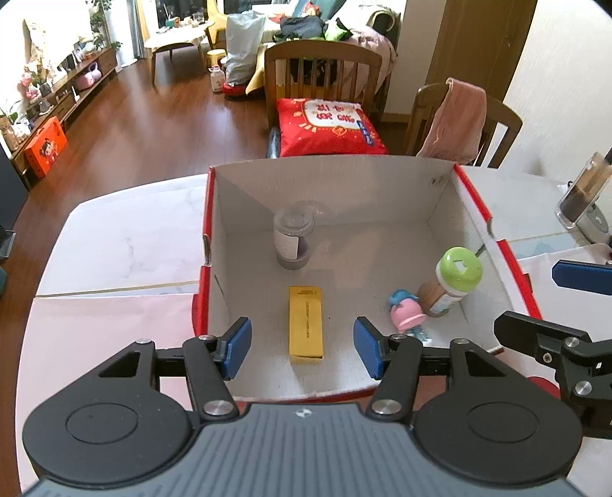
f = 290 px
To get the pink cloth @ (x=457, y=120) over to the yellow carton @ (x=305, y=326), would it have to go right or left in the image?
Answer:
Left.
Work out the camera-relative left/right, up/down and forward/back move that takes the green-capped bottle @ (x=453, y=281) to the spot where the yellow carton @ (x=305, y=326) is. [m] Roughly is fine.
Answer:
Left 0.14 m, down 0.04 m, forward 0.01 m.
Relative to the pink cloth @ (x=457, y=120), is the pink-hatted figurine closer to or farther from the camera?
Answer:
Closer.
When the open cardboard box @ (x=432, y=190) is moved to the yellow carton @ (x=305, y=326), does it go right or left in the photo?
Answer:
Left.
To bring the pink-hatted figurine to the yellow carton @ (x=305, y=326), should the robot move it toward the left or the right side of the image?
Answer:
Left.
